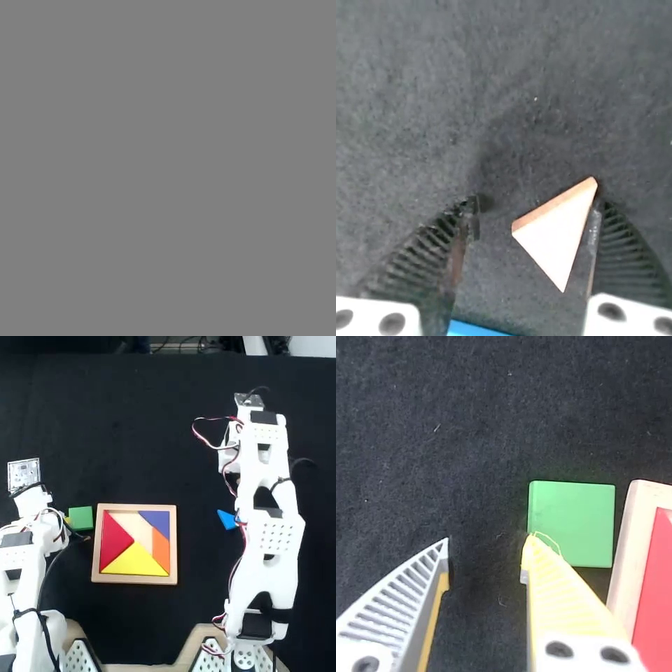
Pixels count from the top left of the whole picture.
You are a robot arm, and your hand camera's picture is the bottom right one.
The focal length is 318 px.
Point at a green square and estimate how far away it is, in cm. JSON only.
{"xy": [572, 522], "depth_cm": 13.1}
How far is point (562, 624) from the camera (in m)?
0.081
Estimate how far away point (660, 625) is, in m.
0.132
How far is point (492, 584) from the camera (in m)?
0.137
